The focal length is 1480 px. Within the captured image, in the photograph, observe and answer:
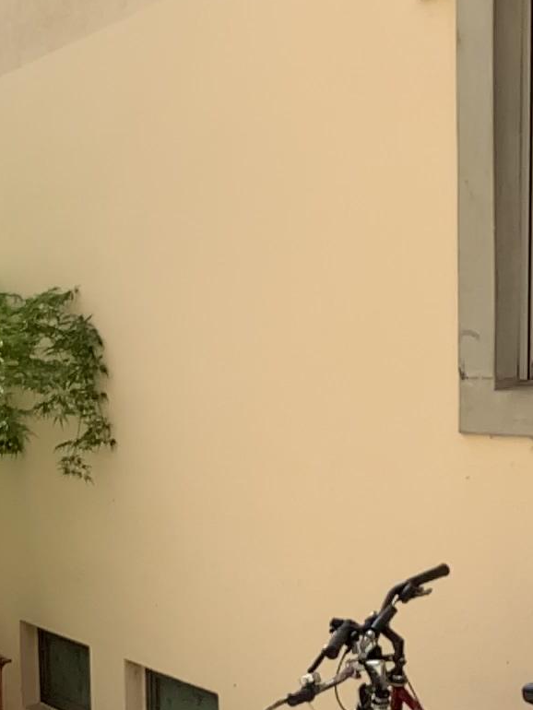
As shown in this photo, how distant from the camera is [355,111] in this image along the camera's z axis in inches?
180

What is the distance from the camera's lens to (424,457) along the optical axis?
4338 millimetres

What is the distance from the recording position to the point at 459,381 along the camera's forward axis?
4.13m

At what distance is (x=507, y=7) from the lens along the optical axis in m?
4.16

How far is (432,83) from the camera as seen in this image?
437 centimetres

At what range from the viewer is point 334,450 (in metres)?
4.67

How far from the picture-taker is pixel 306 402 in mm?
4775
